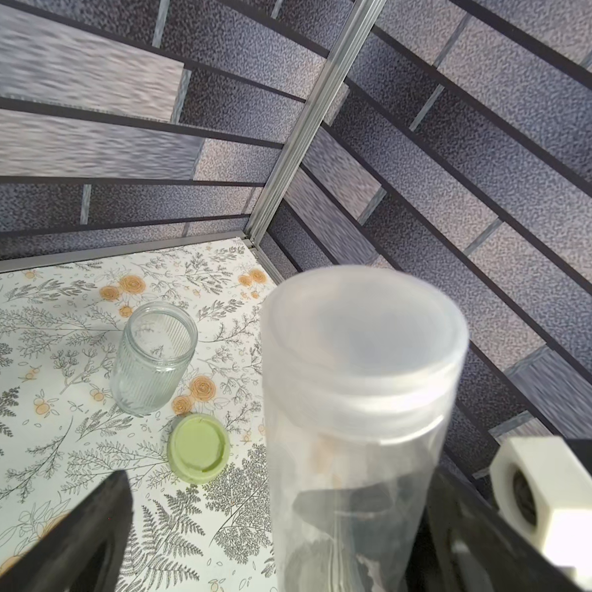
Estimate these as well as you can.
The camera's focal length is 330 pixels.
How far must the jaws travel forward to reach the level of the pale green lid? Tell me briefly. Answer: Still 23.9 centimeters.
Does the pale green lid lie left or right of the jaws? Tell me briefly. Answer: For the pale green lid, it's left.
